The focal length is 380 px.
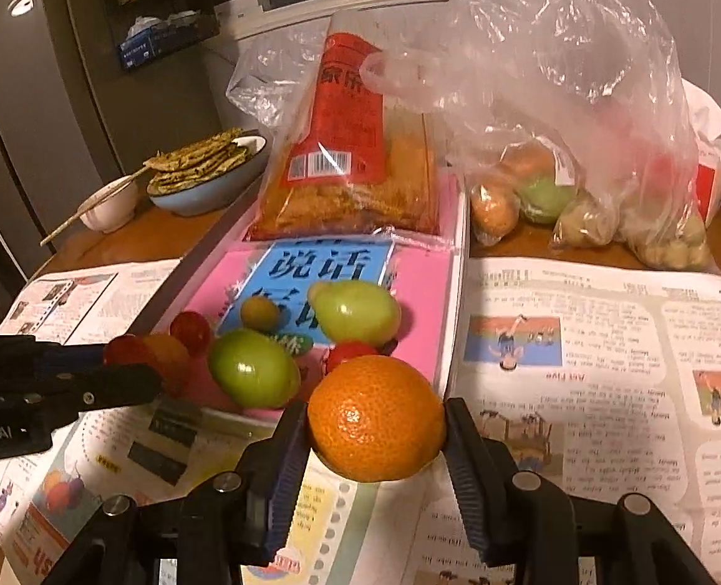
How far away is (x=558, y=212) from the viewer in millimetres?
287

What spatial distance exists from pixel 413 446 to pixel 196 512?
60 mm

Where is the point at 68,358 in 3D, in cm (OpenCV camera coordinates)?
(-14.8, 3.1, 14.9)

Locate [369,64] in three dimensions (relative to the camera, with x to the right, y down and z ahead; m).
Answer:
(0.006, -0.196, 0.287)

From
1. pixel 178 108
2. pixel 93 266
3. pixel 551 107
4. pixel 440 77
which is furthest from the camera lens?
pixel 178 108

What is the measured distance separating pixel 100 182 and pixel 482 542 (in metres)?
1.089

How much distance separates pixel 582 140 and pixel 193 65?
135.8 cm

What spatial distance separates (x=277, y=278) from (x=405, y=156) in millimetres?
148

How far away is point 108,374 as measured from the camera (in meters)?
0.133

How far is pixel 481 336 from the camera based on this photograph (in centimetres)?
23.4

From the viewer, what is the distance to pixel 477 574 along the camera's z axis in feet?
0.422

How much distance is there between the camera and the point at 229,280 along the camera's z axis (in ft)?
1.036

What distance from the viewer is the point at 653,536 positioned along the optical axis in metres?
0.046

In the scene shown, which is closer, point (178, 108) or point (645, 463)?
point (645, 463)

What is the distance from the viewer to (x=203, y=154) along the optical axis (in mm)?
455

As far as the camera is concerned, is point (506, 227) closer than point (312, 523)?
No

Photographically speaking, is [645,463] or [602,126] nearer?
[645,463]

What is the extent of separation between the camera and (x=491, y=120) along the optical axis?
0.263 metres

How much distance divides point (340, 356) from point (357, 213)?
0.469ft

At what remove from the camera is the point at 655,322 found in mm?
206

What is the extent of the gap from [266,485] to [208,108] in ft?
4.841

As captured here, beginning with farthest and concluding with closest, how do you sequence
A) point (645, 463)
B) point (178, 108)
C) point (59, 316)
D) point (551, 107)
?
1. point (178, 108)
2. point (59, 316)
3. point (551, 107)
4. point (645, 463)

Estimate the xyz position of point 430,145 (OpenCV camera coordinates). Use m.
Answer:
(0.061, -0.131, 0.319)
